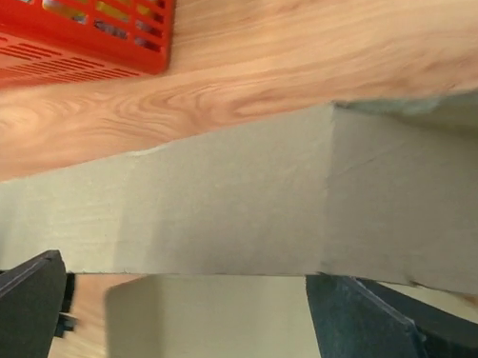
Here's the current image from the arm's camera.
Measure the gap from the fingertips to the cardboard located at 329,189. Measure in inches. 2.4 inches
